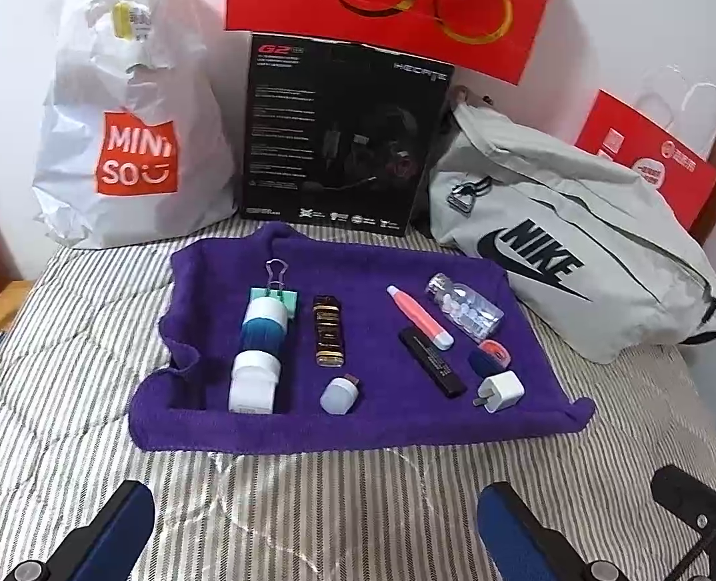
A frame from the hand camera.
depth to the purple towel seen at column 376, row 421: 0.27 m
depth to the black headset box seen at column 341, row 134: 0.42 m
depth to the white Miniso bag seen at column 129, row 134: 0.32 m
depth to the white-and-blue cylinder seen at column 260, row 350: 0.29 m
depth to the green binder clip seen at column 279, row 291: 0.36 m
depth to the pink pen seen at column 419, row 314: 0.39 m
